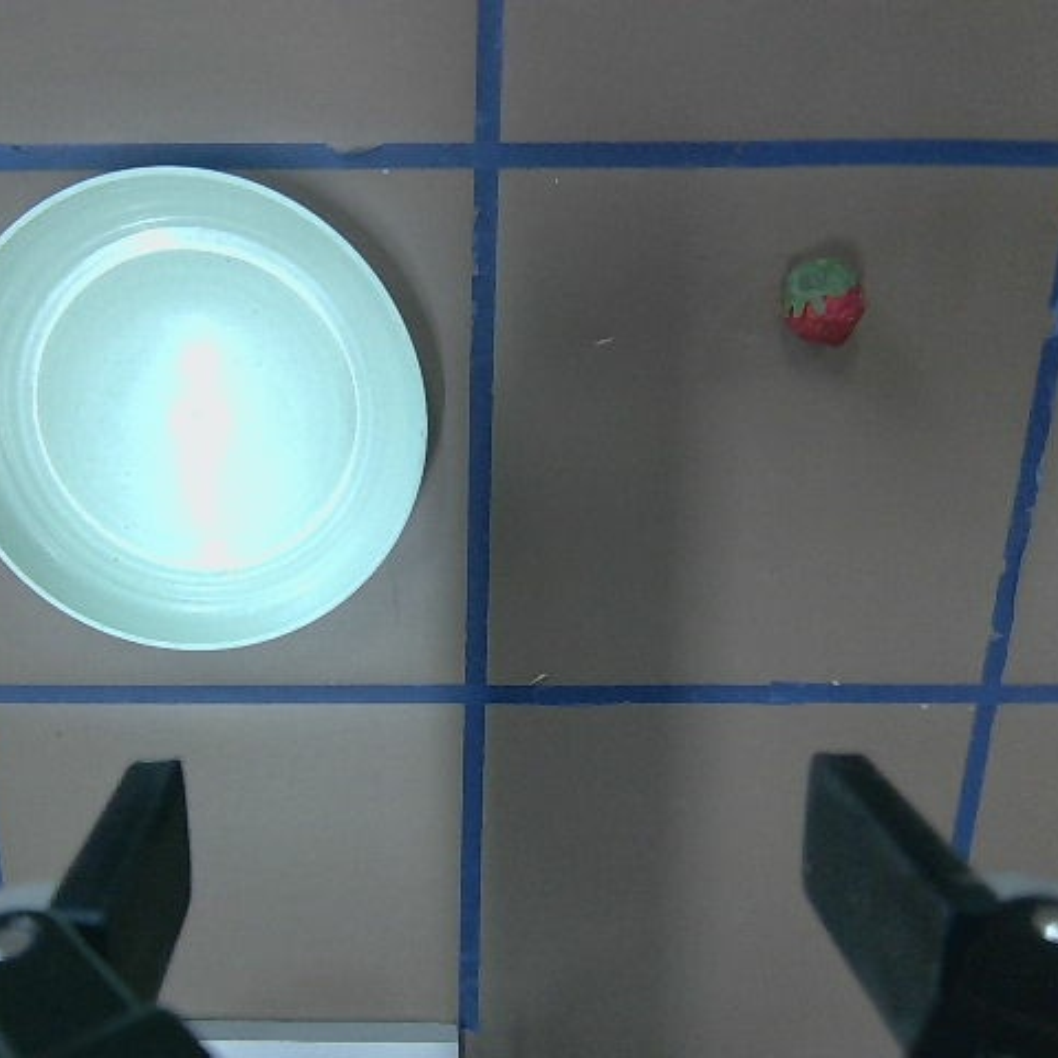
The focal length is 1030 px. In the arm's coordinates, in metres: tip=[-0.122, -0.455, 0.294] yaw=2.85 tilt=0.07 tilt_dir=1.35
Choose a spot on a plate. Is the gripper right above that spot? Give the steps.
Plate: pixel (186, 413)
Where the gripper would land: (459, 425)
Error right in the picture ≈ -0.116 m
Error up in the picture ≈ 0.009 m
Picture right, in the arm's axes = (cos(yaw), sin(yaw)) = (cos(2.85), sin(2.85)) = (-0.958, 0.287)
Picture up, in the arm's axes = (-sin(yaw), cos(yaw)) = (-0.287, -0.958)
Move = error right × picture right + error up × picture up = -0.116 × (-0.958, 0.287) + 0.009 × (-0.287, -0.958) = (0.109, -0.042) m
Goal = tip + move = (-0.122, -0.455) + (0.109, -0.042) = (-0.013, -0.497) m
Distance to move = √(0.109² + (-0.042)²) = 0.117 m
Lined up (within 0.02 m)? 0.117 ≥ 0.02, so no
